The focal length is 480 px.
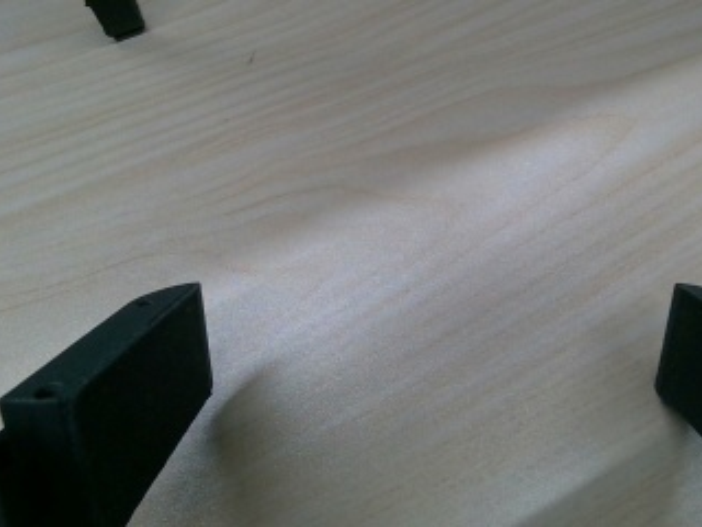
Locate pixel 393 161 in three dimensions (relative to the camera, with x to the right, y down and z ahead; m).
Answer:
(0.016, -0.038, 0.174)

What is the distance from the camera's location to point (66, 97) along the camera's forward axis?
0.21m

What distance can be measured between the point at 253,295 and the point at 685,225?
141 mm

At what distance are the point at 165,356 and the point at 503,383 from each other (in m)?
0.09

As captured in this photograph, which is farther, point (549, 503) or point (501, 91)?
point (501, 91)

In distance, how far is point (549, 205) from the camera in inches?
6.15

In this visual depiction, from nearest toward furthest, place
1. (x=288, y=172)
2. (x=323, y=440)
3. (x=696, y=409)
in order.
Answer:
1. (x=696, y=409)
2. (x=323, y=440)
3. (x=288, y=172)

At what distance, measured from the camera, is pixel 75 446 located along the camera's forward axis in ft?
0.22

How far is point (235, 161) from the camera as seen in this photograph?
18.2 centimetres

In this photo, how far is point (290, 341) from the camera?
0.14 metres

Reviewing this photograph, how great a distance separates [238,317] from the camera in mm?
150

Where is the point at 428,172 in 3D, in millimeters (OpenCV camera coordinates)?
(28, -33, 169)

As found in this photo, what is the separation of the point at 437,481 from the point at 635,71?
17.5cm

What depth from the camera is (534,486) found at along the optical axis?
116 mm

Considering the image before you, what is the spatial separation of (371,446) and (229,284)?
6.8 cm

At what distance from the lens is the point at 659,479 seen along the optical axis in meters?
0.11

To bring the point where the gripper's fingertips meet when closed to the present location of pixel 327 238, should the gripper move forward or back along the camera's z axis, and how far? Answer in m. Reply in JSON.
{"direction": "forward", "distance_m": 0.049}

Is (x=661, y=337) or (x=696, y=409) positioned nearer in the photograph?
(x=696, y=409)

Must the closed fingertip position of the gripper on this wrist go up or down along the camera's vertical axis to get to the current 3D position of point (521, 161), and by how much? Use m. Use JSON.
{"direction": "up", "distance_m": 0.043}

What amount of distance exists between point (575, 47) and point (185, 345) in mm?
196

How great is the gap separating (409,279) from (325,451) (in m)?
0.06

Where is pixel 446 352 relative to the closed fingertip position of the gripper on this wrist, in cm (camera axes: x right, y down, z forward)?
(0.9, 1.9, 2.4)

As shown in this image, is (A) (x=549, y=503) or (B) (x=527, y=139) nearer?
(A) (x=549, y=503)

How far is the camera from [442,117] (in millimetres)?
182

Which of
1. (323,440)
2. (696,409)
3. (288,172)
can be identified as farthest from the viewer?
(288,172)

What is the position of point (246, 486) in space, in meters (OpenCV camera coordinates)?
(-0.027, 0.058, 0.125)

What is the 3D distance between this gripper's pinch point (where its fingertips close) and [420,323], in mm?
32
